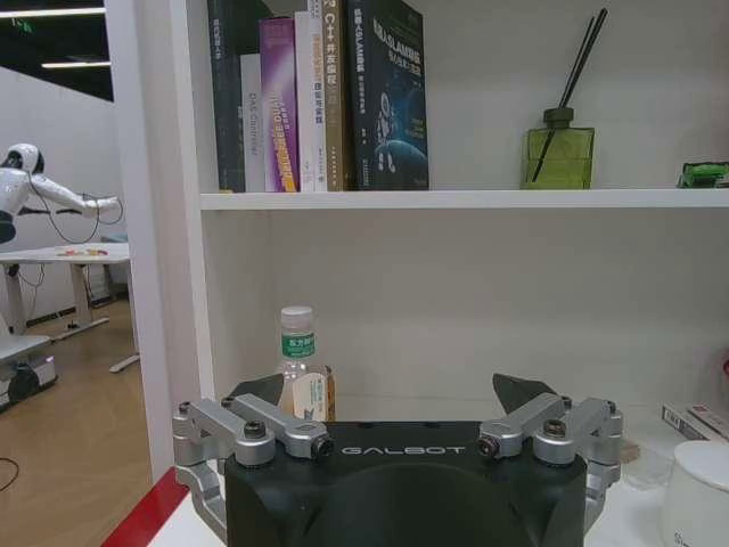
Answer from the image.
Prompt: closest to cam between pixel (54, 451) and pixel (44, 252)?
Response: Pixel (54, 451).

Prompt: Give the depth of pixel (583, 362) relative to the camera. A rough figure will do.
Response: 0.7 m.

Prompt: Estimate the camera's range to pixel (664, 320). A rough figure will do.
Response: 0.7 m.

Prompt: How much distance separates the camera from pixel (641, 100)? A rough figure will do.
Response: 0.6 m.

